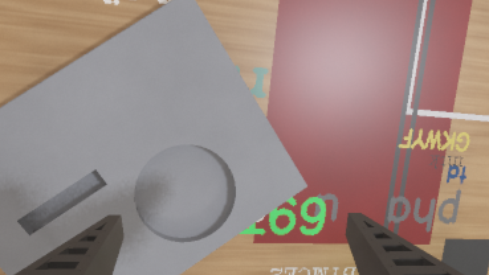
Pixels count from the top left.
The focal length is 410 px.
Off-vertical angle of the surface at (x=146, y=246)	90°
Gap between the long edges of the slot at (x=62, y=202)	1 cm
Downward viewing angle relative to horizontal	74°
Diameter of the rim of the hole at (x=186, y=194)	5 cm
